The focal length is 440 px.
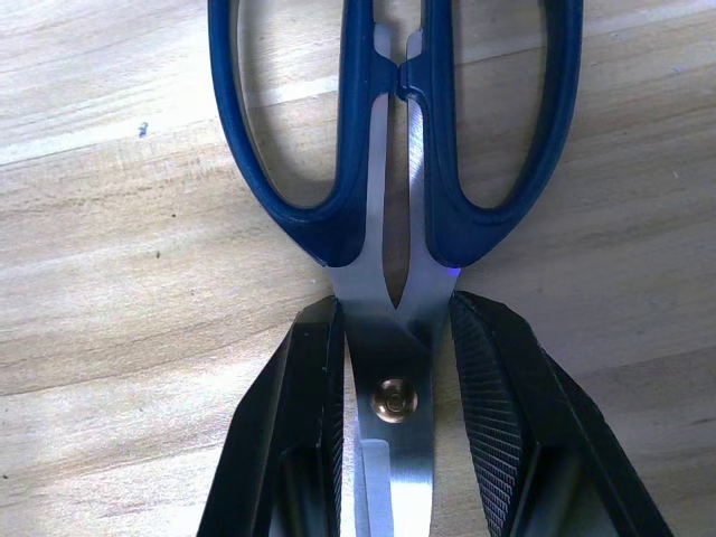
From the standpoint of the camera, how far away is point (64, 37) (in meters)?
0.113

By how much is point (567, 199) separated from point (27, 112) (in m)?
0.140

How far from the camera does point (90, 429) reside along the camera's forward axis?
0.116 m

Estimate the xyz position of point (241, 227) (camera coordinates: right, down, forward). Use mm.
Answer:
(-29, -10, 111)

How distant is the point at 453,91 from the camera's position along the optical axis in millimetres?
103

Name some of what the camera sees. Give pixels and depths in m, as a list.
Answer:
- blue-handled scissors (392,168): 0.106 m

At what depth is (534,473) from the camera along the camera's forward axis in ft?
0.203

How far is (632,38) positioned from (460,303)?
81 mm

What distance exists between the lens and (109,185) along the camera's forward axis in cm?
11.4

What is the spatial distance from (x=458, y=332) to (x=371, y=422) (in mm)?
31

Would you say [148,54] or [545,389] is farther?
[148,54]

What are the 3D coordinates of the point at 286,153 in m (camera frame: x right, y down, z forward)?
(-0.016, -0.027, 0.105)

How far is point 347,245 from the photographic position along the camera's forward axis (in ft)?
0.334

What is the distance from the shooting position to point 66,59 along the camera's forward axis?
0.113 metres

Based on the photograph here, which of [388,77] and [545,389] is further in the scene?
[388,77]

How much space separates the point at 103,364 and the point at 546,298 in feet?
0.378

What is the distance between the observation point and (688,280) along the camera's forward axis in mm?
106
